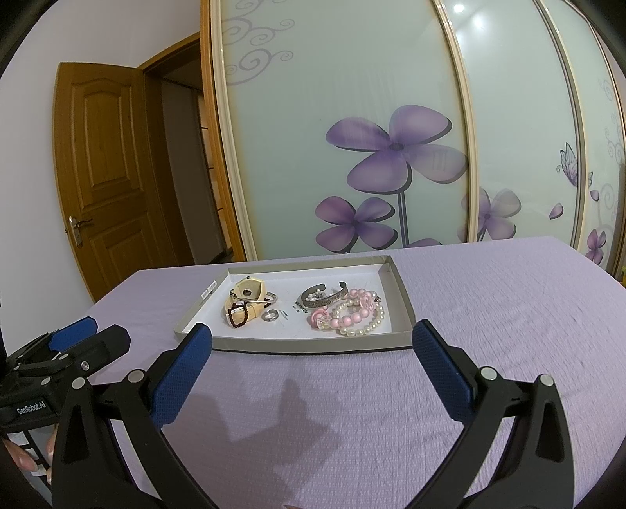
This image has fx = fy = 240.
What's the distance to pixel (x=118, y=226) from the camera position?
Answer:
That's 43.8 inches.
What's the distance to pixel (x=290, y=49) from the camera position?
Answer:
That's 22.7 inches.
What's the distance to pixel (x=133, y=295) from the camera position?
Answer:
That's 17.2 inches.
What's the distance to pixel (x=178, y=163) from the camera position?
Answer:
That's 72.8 inches.
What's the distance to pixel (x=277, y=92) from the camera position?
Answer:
That's 25.5 inches.
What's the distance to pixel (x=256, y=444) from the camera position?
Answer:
That's 5.9 inches.
